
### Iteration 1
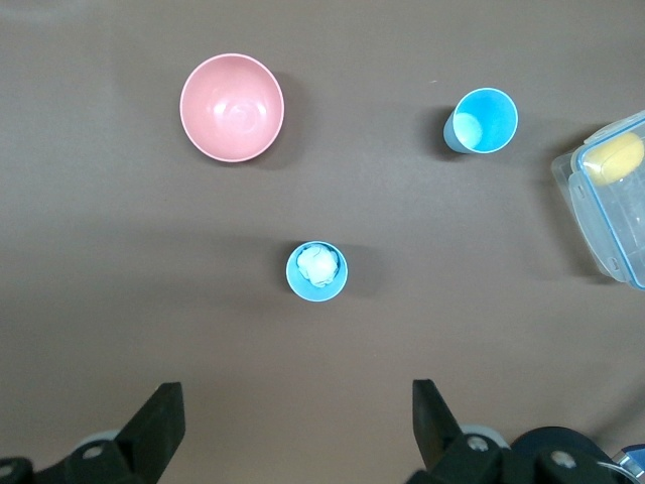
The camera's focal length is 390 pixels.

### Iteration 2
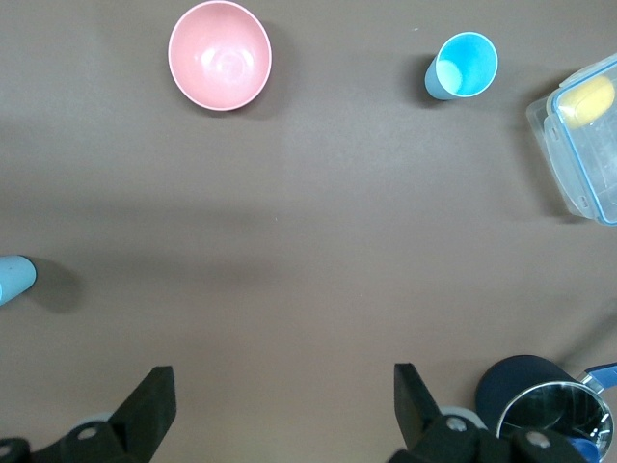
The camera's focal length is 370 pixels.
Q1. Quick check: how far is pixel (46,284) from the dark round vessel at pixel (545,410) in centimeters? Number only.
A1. 82.1

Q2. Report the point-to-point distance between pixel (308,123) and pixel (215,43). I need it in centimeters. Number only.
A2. 16.5

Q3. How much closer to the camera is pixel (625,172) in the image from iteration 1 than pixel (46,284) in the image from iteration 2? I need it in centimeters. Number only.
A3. 11.7

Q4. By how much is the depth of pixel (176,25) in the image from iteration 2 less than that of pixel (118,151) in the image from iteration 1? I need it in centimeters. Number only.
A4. 8.5

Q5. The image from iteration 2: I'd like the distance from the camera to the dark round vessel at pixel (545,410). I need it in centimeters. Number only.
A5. 59.2

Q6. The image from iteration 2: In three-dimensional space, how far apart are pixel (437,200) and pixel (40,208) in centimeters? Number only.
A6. 60.7

